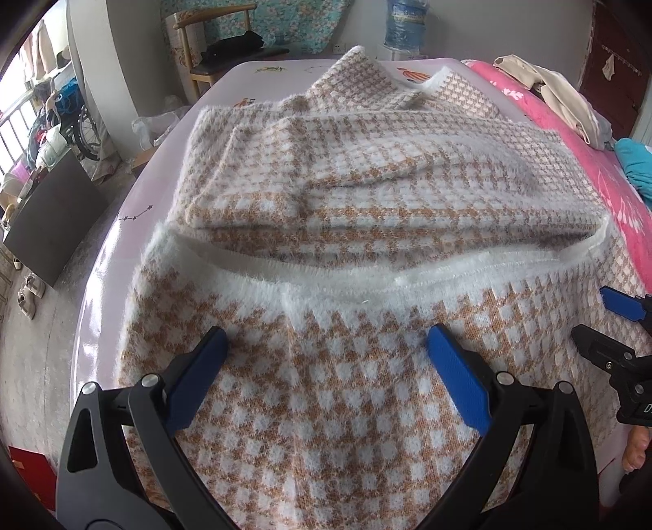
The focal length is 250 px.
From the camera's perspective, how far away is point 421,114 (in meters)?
0.186

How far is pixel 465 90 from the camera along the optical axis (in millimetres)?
260

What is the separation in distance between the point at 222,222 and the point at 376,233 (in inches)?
3.28

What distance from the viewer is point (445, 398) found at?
0.284 feet

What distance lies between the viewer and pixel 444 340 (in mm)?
90

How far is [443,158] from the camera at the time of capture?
14.6cm

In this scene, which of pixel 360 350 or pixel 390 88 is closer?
pixel 360 350

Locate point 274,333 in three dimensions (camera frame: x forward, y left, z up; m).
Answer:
(0.109, 0.024, -0.033)

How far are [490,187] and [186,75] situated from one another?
1.705 meters

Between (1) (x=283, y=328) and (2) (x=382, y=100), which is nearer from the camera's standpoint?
(1) (x=283, y=328)

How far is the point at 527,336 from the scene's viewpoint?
90 mm

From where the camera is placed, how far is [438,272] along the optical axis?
0.372 ft

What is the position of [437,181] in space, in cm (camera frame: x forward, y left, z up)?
(14.3, -6.9, 5.0)

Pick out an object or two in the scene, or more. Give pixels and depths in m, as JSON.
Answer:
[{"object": "bed", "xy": [135, 228], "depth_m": 0.171}]

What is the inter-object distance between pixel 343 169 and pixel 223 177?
0.254 ft

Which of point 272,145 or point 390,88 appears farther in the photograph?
point 390,88

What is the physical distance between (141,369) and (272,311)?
0.075m

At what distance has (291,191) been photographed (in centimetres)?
13.1
